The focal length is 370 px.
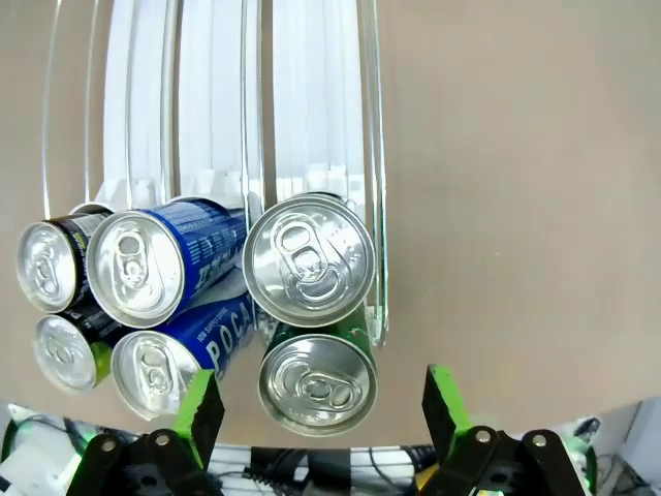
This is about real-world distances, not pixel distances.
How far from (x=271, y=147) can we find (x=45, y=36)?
285 millimetres

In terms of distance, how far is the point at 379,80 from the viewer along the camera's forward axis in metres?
0.260

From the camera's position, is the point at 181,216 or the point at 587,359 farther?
the point at 587,359

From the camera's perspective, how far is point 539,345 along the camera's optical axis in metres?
0.299

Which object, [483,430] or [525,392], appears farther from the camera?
[525,392]

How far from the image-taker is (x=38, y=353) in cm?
17.4

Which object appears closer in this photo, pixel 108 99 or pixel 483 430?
pixel 483 430

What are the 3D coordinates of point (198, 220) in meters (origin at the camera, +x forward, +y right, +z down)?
(0.176, -0.065, -0.018)

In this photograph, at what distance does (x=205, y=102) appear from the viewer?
260mm

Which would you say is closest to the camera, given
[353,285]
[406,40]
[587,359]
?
[353,285]

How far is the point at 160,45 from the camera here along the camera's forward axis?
0.824ft

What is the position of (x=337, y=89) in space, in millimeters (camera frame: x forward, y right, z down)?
(257, 4, -122)

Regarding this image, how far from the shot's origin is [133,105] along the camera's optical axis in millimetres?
260

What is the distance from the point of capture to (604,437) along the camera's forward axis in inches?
52.57

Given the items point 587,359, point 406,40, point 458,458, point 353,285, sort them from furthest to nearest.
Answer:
point 587,359, point 406,40, point 353,285, point 458,458

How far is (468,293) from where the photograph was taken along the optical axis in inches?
11.43

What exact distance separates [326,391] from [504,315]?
204mm

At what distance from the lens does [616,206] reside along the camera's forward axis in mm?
274

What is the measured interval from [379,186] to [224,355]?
165mm

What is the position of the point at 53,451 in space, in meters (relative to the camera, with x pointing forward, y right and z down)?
(0.444, -0.471, 0.328)

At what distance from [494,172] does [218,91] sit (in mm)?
222

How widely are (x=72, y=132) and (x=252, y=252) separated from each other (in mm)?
265

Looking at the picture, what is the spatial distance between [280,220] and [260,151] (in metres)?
0.142
